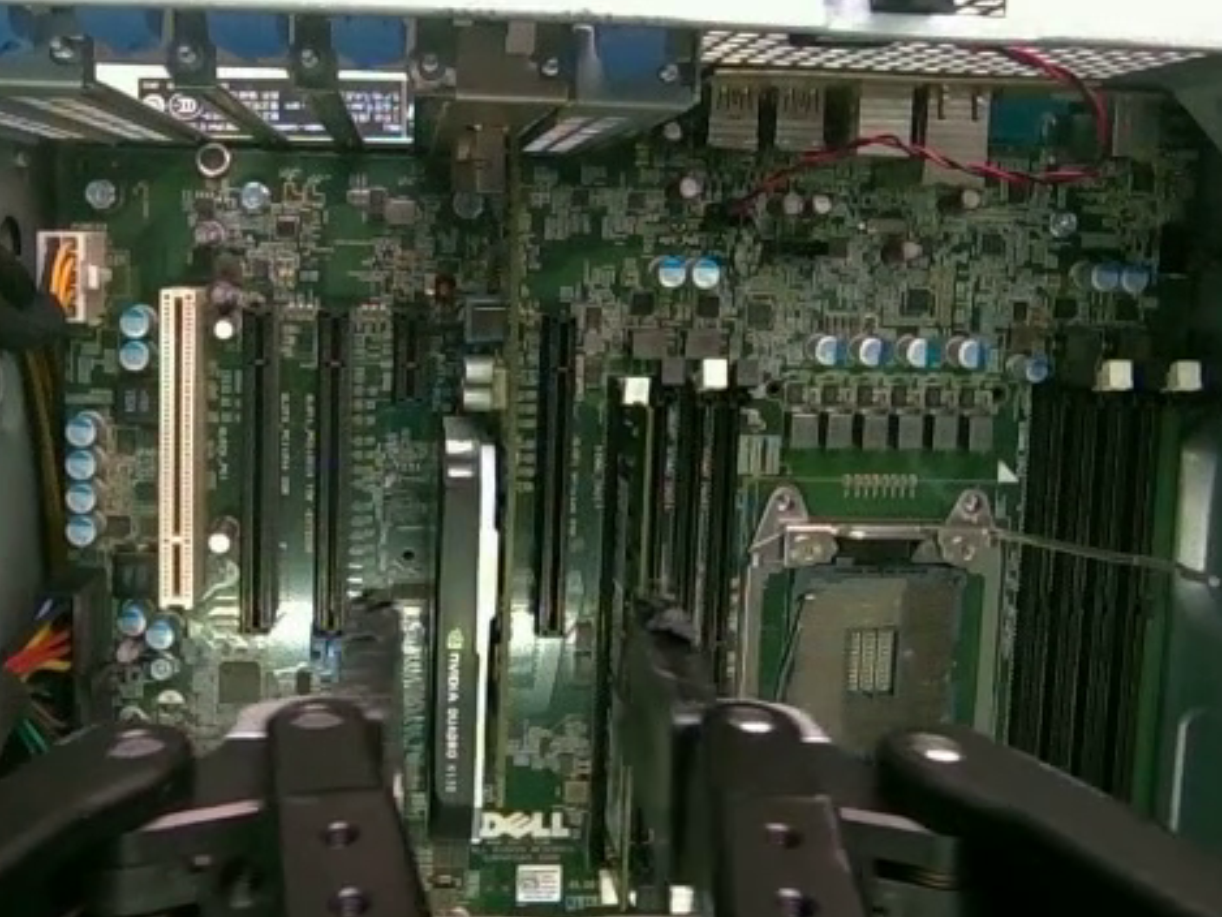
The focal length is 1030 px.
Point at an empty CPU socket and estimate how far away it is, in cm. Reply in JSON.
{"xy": [871, 636], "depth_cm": 29.7}
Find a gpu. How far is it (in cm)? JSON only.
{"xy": [462, 592], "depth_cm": 22.1}
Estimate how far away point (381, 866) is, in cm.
8.0
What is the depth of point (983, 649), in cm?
30.0
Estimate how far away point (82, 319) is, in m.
0.26
